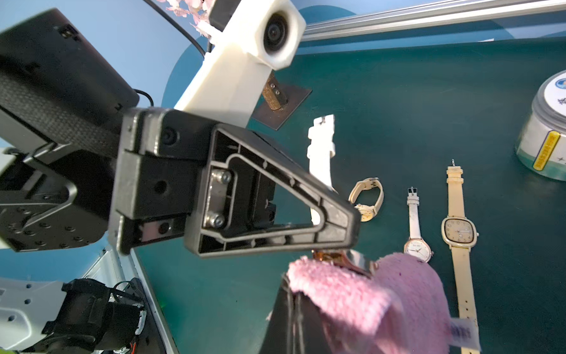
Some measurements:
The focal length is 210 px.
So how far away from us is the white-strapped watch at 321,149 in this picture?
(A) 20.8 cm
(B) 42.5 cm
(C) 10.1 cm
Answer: C
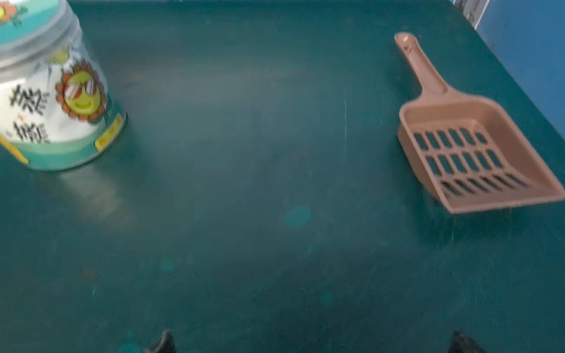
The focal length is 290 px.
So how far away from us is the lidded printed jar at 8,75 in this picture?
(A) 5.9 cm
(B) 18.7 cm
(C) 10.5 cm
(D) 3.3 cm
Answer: B
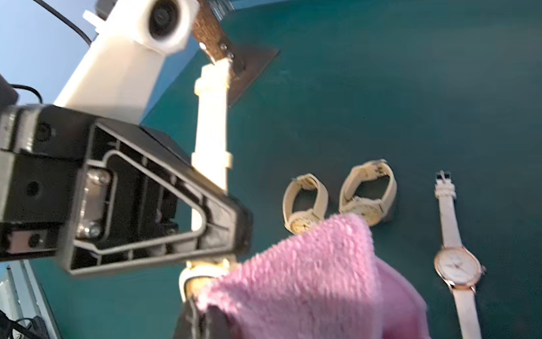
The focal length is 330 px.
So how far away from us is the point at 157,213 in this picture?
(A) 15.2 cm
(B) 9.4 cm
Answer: A
